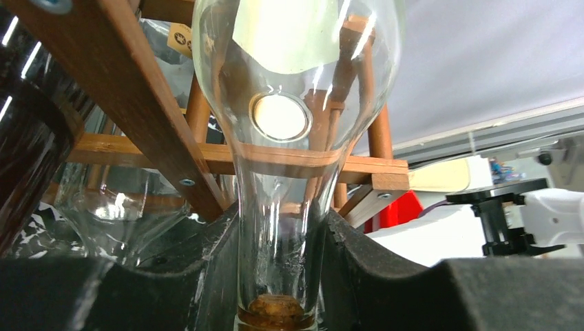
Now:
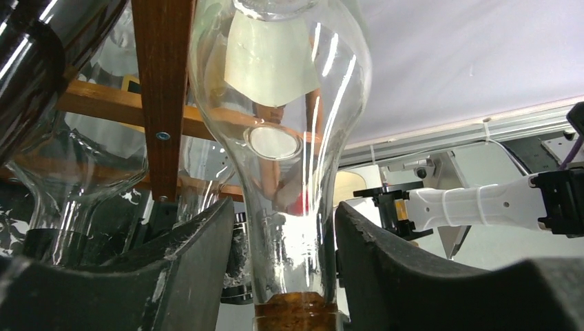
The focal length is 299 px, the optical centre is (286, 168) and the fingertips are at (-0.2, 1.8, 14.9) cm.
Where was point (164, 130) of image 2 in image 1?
[186, 177]
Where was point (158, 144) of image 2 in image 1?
[187, 188]
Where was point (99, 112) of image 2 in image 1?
[120, 161]
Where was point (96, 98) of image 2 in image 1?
[112, 152]
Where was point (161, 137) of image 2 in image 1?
[186, 183]
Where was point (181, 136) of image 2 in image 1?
[209, 178]
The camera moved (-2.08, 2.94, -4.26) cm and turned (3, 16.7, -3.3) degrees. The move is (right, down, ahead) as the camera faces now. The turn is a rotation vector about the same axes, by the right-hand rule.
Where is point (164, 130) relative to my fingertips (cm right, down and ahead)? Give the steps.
Same point in image 1: (186, 177)
Lens distortion: small
Corrected for the turn = (186, 177) rotated by (-3, -16.7, 3.3) degrees = (74, 186)
Parallax in x = 74 - 164 = -90 px
Pixels from centre = 74 - 286 = -212 px
Depth = (focal length * move right - pixels from centre * move ahead) / parallax = (299 * (-2.08) - (-212) * (-4.26)) / (-90) = (-621.92 - 903.12) / (-90) = -1525.04 / (-90) = 16.9 cm
Right of the camera = (x - centre x) * depth / focal length = (164 - 286) * 16.9 / 299 = -6.9 cm
Down from the camera = (y - centre y) * depth / focal length = (130 - 168) * 16.9 / 299 = -2.1 cm
Offset = (right, down, depth) - fingertips = (-6.9, -2.1, 16.9) - (-0.2, 1.8, 14.9) = (-6.7, -3.9, 2.0) cm
Between the fingers? no
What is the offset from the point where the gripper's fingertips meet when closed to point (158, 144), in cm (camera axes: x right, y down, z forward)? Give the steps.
Same point in image 1: (187, 188)
Lens distortion: small
Corrected for the turn = (187, 188) rotated by (-3, -16.7, 3.3) degrees = (74, 199)
Parallax in x = 74 - 158 = -84 px
Pixels from centre = 74 - 286 = -212 px
Depth = (focal length * move right - pixels from centre * move ahead) / parallax = (299 * (-2.08) - (-212) * (-4.26)) / (-84) = (-621.92 - 903.12) / (-84) = -1525.04 / (-84) = 18.2 cm
Right of the camera = (x - centre x) * depth / focal length = (158 - 286) * 18.2 / 299 = -7.8 cm
Down from the camera = (y - centre y) * depth / focal length = (144 - 168) * 18.2 / 299 = -1.5 cm
Offset = (right, down, depth) - fingertips = (-7.8, -1.5, 18.2) - (-0.2, 1.8, 14.9) = (-7.6, -3.3, 3.3) cm
Between the fingers? no
